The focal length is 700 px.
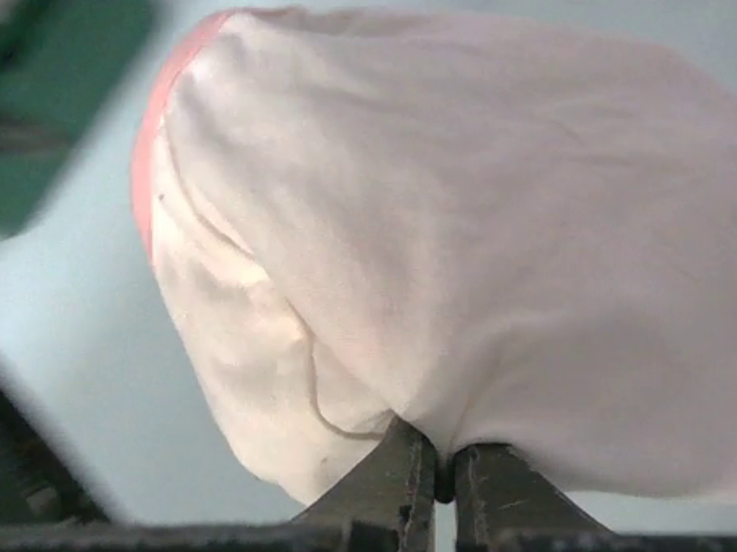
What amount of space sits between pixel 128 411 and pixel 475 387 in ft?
1.40

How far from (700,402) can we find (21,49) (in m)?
0.49

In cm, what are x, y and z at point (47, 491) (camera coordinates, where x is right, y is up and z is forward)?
(-22.2, -15.1, 50.4)

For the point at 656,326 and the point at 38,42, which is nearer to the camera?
the point at 656,326

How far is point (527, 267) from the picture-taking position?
4.74 inches

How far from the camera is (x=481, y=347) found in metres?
0.12

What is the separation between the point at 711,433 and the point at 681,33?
1.195 ft

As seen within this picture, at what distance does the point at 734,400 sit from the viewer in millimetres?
127

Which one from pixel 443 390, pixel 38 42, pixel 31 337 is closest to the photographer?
pixel 443 390

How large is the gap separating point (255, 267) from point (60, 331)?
44.6cm

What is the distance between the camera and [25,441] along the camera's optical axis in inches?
20.46

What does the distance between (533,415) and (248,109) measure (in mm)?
72

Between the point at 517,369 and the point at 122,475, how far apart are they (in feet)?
1.43

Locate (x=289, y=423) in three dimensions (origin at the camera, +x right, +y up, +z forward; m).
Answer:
(-0.015, -0.029, 0.139)

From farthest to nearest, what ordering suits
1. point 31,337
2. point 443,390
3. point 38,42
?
point 31,337, point 38,42, point 443,390

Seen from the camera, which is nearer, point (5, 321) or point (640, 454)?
point (640, 454)

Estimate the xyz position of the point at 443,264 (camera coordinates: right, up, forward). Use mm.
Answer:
(13, 2, 119)

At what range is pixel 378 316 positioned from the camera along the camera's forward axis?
4.73 inches

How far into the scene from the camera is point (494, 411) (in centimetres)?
11.5

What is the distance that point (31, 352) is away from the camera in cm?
53.4

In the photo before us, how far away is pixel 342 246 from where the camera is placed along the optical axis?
0.398 feet

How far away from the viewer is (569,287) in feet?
0.39

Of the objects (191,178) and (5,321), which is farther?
(5,321)
